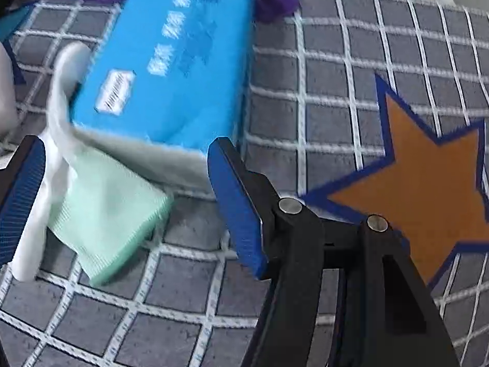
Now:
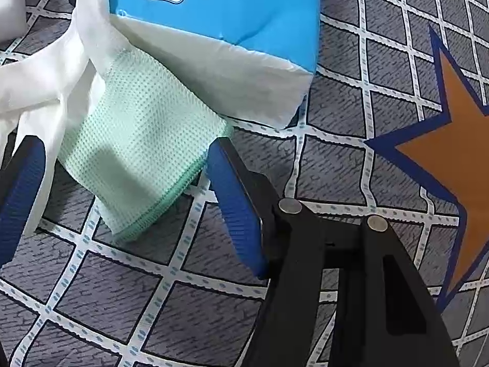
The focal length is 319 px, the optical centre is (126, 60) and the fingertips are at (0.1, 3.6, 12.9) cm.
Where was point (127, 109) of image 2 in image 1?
[93, 190]
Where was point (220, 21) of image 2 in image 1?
[150, 125]
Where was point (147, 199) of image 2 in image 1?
[112, 252]
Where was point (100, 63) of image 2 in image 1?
[70, 159]
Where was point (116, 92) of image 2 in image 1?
[83, 178]
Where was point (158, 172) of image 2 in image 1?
[119, 233]
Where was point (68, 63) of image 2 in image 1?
[49, 156]
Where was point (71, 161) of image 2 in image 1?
[58, 228]
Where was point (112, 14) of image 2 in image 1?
[71, 125]
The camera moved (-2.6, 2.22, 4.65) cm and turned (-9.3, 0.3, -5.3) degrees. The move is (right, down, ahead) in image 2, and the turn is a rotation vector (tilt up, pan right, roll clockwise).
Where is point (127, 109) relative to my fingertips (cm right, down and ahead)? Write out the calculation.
Same point in image 1: (93, 190)
Lens distortion: too large to triangulate
Depth ≈ 13.2 cm
Right of the camera = (x − centre x) × depth / focal length = (127 − 126) × 13.2 / 319 = 0.0 cm
Down from the camera = (y − centre y) × depth / focal length = (109 − 60) × 13.2 / 319 = 2.0 cm
Offset = (right, down, depth) − fingertips = (0.0, 2.0, 13.2) − (0.1, 3.6, 12.9) = (-0.1, -1.6, 0.3) cm
Would the fingertips close on that exact spot? maybe
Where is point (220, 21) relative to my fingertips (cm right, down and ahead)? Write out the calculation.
Same point in image 1: (150, 125)
Lens distortion: small
Corrected for the turn = (150, 125) rotated by (9.3, -0.3, 5.3) degrees = (144, 74)
Shift in x = 144 − 220 = -76 px
Pixels from centre = 144 − 126 = 18 px
Depth = (focal length × move right − pixels from centre × move ahead) / shift = (319 × (-2.6) − 18 × 4.65) / (-76) = (-829.4 − 83.7) / (-76) = -913.1 / (-76) = 12.0 cm
Right of the camera = (x − centre x) × depth / focal length = (220 − 126) × 12.0 / 319 = 3.5 cm
Down from the camera = (y − centre y) × depth / focal length = (21 − 60) × 12.0 / 319 = -1.5 cm
Offset = (right, down, depth) − fingertips = (3.5, -1.5, 12.0) − (0.1, 3.6, 12.9) = (3.4, -5.1, -0.9) cm
Would the fingertips close on that exact spot? no
